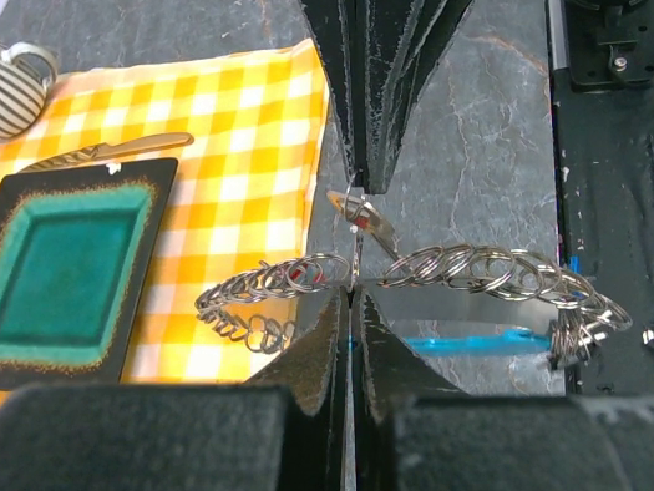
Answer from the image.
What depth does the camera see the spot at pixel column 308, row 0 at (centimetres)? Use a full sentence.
From the viewpoint of this photo, the spot at pixel column 308, row 0 is 11.5 cm away.
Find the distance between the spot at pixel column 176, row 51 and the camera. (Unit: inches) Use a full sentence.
The range from the camera to the spot at pixel column 176, row 51 is 21.3 in.
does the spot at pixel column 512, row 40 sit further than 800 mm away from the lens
No.
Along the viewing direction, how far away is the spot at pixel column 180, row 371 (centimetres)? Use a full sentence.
The spot at pixel column 180, row 371 is at a depth of 37.6 cm.
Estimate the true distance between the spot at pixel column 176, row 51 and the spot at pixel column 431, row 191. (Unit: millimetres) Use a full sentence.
Going straight from the spot at pixel column 176, row 51 to the spot at pixel column 431, row 191 covers 342 mm.
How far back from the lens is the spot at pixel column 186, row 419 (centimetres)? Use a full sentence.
The spot at pixel column 186, row 419 has a depth from the camera of 3.3 cm.
